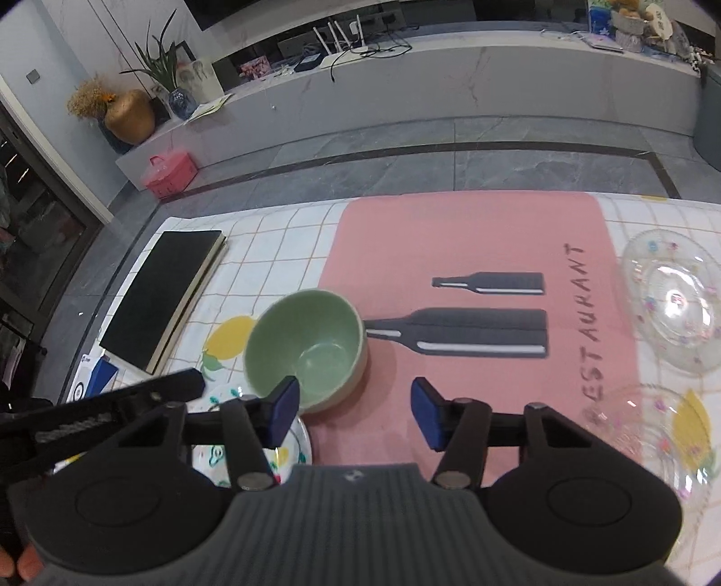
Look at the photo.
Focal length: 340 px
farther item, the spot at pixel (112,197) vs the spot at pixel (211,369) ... the spot at pixel (112,197)
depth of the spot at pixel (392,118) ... 120 centimetres
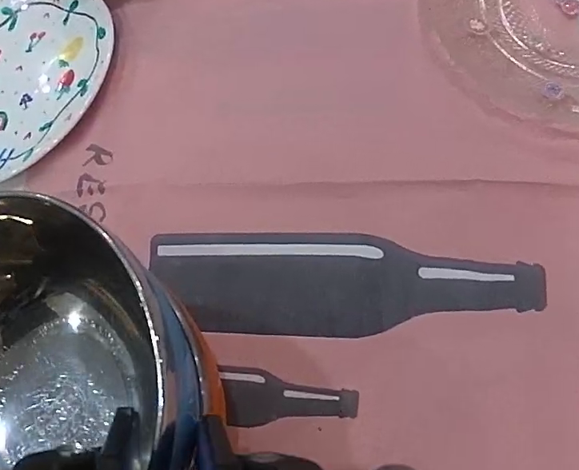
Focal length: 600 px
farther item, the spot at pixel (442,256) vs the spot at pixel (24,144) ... the spot at pixel (24,144)
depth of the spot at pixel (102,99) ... 31 centimetres
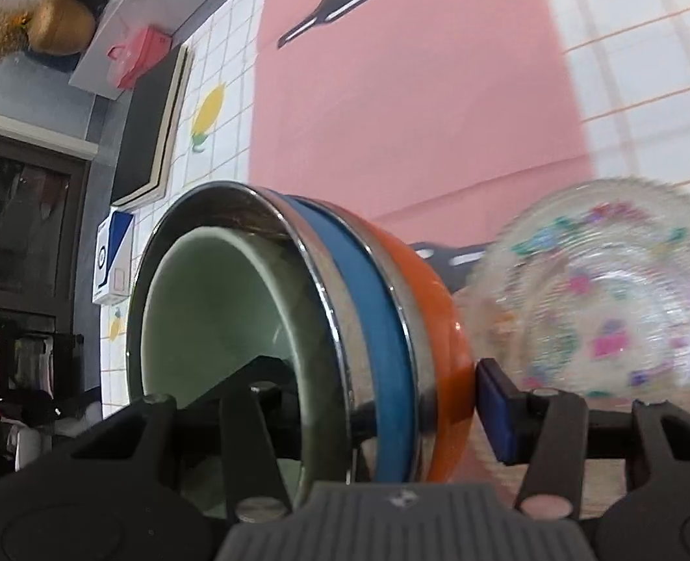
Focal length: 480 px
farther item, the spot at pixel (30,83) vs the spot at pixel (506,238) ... the spot at pixel (30,83)
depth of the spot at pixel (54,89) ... 215 centimetres
